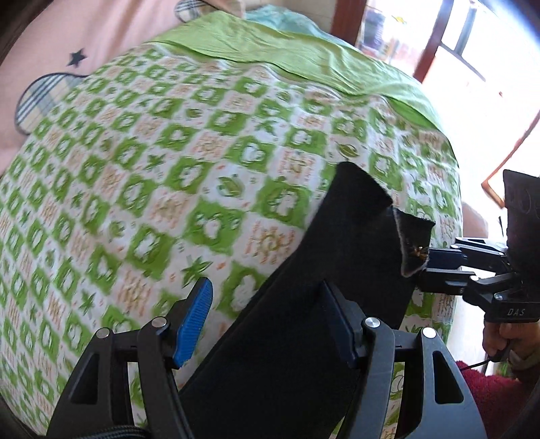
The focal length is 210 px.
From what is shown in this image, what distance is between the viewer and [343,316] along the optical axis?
81 mm

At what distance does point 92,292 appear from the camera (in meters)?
0.139

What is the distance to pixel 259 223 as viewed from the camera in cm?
16.4

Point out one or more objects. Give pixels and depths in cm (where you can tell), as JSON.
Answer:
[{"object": "bedsheet", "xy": [142, 176], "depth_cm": 18.5}, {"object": "plain green sheet", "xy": [304, 57], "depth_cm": 30.6}, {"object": "pink cover", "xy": [51, 41]}, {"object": "black pants", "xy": [304, 321], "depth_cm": 12.3}]

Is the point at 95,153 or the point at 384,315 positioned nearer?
the point at 384,315

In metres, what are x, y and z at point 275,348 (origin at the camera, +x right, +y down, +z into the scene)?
(0.006, 0.079, 0.119)

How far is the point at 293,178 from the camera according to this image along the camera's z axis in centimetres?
18.1

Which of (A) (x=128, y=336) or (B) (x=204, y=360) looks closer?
(A) (x=128, y=336)

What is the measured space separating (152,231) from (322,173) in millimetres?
163

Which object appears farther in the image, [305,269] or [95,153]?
[95,153]

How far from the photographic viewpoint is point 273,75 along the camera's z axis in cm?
26.0

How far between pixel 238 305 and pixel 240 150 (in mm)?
142

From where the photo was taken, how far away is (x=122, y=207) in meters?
0.172

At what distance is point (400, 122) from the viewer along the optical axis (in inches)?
9.01

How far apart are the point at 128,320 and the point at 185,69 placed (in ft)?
1.232

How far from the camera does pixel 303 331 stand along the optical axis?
122 millimetres

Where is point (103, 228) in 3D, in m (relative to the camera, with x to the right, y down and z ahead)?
(-0.164, 0.001, 0.164)

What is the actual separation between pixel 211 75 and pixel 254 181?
222 mm
